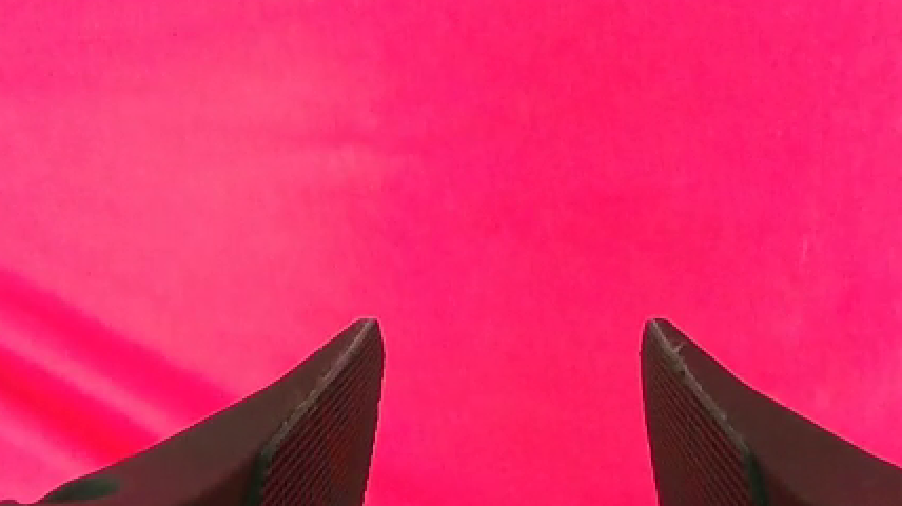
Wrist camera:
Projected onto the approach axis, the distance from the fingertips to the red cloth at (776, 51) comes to 0.087 meters.
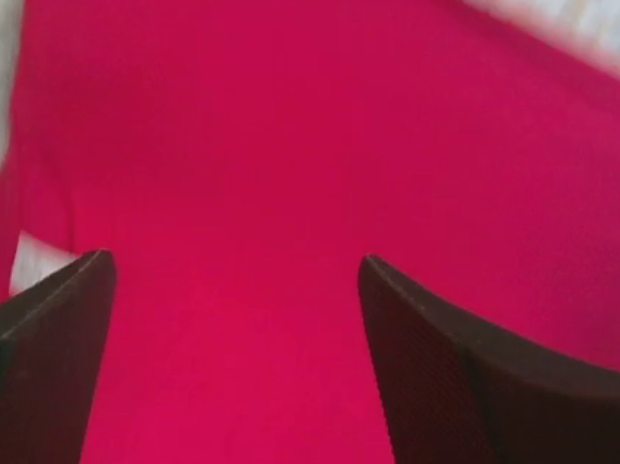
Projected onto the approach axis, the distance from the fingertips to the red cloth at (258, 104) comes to 0.170 meters.
